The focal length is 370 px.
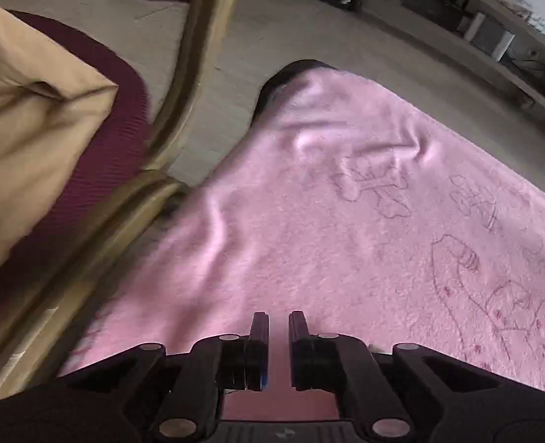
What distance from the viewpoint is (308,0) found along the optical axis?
1864 millimetres

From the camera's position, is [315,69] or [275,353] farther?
[315,69]

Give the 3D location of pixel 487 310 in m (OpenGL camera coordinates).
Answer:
(0.174, -0.072, -0.255)

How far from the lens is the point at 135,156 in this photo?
221mm

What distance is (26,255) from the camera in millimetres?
138

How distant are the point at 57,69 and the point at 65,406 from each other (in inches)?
6.08

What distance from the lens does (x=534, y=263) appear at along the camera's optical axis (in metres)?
0.31

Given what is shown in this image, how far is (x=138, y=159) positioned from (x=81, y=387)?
176 millimetres

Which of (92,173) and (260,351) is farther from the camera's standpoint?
(92,173)

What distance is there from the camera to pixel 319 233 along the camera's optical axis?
0.26 m

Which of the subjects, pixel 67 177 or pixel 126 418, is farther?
pixel 67 177

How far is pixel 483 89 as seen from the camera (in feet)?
5.96

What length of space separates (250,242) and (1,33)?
0.19m

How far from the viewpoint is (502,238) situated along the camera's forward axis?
12.42 inches

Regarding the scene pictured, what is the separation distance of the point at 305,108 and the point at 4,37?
28.5cm

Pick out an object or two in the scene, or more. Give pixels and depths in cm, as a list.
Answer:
- pink garment (358,232): 26.7 cm
- TV bench (504,35): 154.2 cm
- tan cloth (4,144): 14.0 cm

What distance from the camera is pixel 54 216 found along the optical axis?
15.4 cm

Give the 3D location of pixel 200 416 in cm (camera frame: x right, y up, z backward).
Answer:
(-1.5, -3.9, -6.5)
